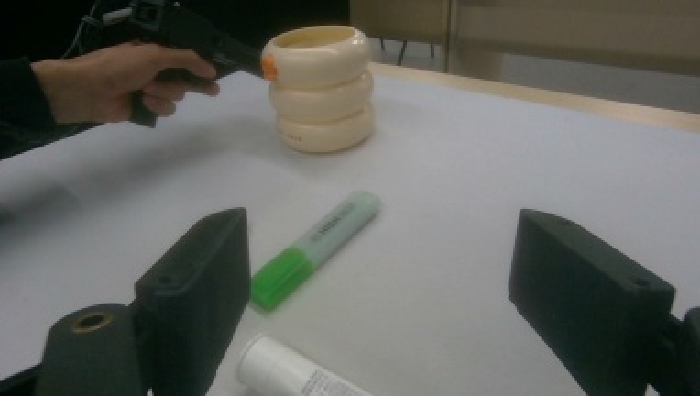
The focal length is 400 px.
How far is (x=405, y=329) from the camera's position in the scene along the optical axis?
0.717 feet

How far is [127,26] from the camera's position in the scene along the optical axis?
1.146ft

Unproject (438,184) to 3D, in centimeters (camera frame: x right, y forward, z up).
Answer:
(7.3, 33.1, 1.1)

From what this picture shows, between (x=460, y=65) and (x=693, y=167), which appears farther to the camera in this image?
(x=460, y=65)

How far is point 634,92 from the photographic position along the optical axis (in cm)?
196.9

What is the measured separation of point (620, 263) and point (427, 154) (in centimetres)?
30.3

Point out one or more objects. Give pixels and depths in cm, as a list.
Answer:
- tube (314, 389): 17.1 cm
- highlighter (317, 248): 25.9 cm

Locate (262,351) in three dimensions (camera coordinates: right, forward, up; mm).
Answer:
(-41, 186, -73)

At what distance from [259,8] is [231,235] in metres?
0.75

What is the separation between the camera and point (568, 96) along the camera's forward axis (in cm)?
50.6

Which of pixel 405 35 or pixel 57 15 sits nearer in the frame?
pixel 57 15

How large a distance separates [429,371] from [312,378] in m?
0.06

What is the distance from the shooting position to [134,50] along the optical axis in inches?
13.38

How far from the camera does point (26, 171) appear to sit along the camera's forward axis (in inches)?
16.03

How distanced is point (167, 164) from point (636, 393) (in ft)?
1.33

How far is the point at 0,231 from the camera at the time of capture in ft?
1.06

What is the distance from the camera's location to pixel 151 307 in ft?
0.20

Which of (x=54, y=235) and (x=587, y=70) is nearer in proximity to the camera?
(x=54, y=235)
